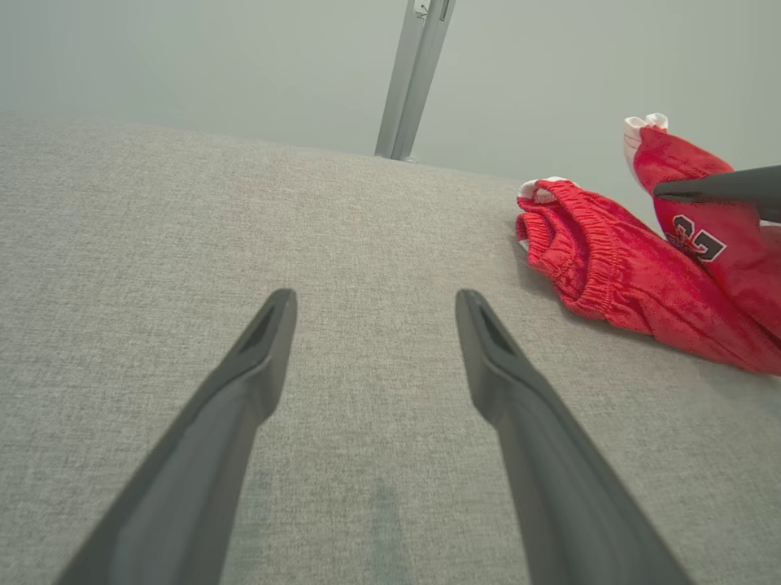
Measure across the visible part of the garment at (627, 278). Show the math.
True span ≈ 18.3 cm
Opposite edges: (520, 208), (770, 373)
Span in pixels = sqrt((770 - 520)^2 + (373 - 208)^2) = 300 px
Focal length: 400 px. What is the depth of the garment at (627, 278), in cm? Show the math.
Depth = focal length * true span / span in pixels = 400 * 18.3 / 300 = 24.4 cm
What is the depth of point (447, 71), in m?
0.653
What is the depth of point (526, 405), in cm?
7.2
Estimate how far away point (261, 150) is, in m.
0.361
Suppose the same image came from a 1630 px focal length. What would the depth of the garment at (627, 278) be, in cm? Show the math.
Depth = focal length * true span / span in pixels = 1630 * 18.3 / 300 = 99.4 cm
